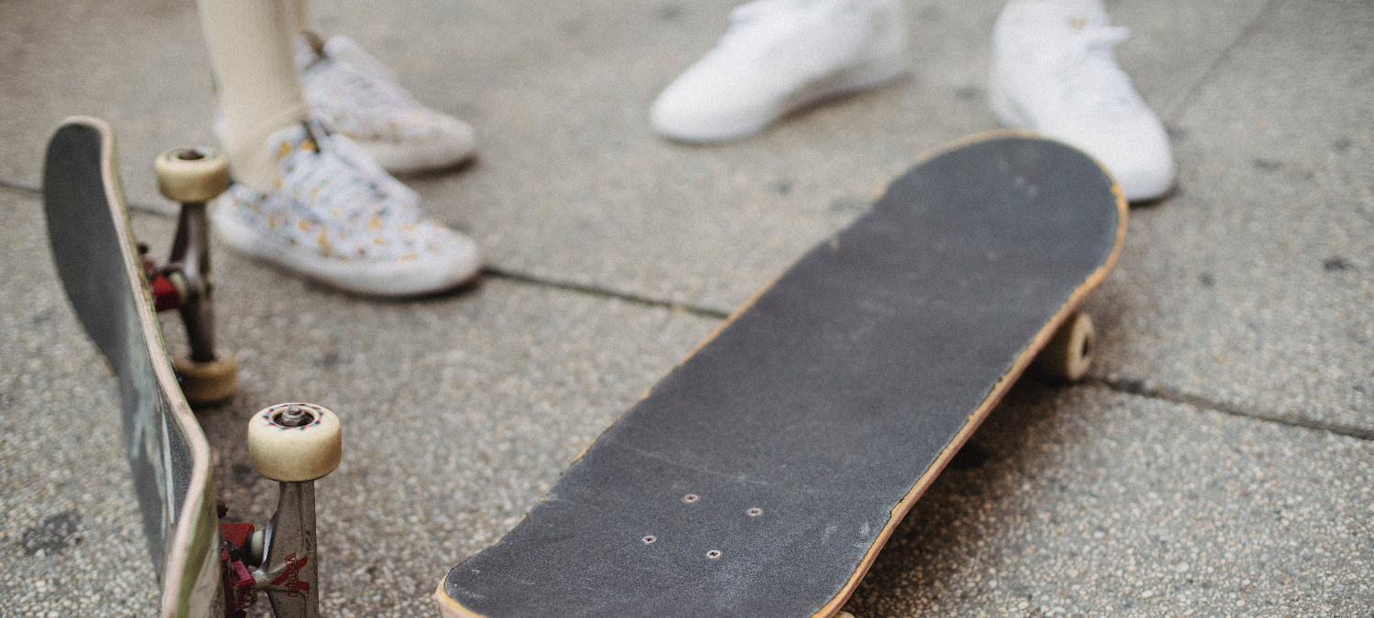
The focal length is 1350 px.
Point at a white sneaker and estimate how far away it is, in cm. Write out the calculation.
Position in the image: (343, 222)
Edge pixels: (235, 183), (474, 271)
Size in the image = √((474 - 235)² + (271 - 183)²) = 255 px
Real size ≈ 22.9 cm
Distance from the camera = focal length × real size / size in the image = 1350 × 22.9 / 255 = 121.2 cm
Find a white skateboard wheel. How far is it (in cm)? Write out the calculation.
Position in the image: (294, 442)
Edge pixels: (249, 442), (343, 441)
Size in the image = √((343 - 249)² + (442 - 441)²) = 94 px
Real size ≈ 5.2 cm
Distance from the camera = focal length × real size / size in the image = 1350 × 5.2 / 94 = 74.7 cm
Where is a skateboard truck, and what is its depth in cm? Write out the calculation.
Position in the image: (191, 271)
Edge pixels: (183, 150), (202, 403)
Size in the image = √((202 - 183)² + (403 - 150)²) = 254 px
Real size ≈ 19.0 cm
Distance from the camera = focal length × real size / size in the image = 1350 × 19.0 / 254 = 101.0 cm
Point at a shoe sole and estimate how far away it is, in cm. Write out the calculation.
Position in the image: (349, 271)
Edge pixels: (214, 233), (470, 279)
Size in the image = √((470 - 214)² + (279 - 233)²) = 260 px
Real size ≈ 23.3 cm
Distance from the camera = focal length × real size / size in the image = 1350 × 23.3 / 260 = 121.0 cm
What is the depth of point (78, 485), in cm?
98.1
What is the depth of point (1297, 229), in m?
1.291
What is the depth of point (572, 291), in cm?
124.5
